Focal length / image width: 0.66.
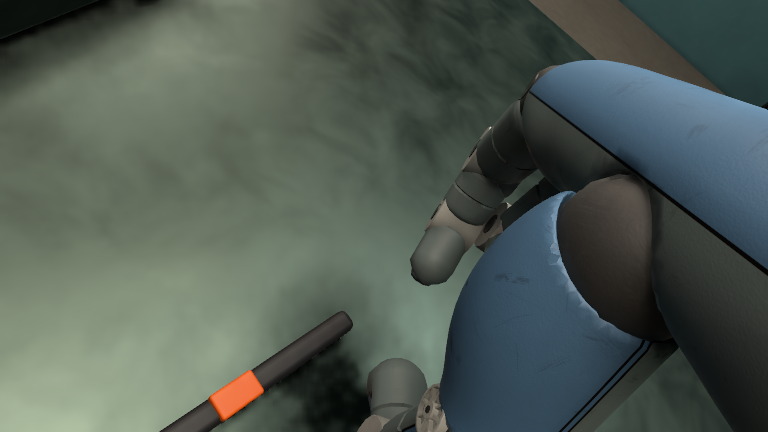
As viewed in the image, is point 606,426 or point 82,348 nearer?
point 82,348

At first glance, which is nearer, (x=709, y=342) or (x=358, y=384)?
(x=709, y=342)

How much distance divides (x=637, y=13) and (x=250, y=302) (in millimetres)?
3954

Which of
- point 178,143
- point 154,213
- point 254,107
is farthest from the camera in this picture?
point 254,107

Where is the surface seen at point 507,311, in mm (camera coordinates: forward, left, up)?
(120, -29, -22)

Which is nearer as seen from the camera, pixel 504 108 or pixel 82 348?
pixel 82 348

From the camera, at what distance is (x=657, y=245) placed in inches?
3.85

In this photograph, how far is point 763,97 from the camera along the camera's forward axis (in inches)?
136.80

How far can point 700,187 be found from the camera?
9.2 cm

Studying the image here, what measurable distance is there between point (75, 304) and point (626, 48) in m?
3.473

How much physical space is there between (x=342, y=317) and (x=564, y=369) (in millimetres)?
198

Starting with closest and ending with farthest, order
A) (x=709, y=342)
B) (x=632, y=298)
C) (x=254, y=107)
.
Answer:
(x=709, y=342) → (x=632, y=298) → (x=254, y=107)

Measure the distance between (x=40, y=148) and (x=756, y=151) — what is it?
31.7 centimetres

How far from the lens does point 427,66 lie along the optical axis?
0.494m

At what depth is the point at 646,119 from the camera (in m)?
0.117

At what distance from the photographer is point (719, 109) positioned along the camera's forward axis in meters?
0.106

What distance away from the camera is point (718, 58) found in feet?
11.324

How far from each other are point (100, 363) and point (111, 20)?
23.1 cm

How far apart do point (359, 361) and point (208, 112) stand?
19.2cm

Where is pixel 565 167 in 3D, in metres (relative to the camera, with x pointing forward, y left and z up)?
(0.144, -0.051, 0.014)

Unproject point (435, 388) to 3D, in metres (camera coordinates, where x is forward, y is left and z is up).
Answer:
(0.157, -0.016, -0.053)

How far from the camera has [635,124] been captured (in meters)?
0.119

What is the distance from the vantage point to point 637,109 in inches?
4.83
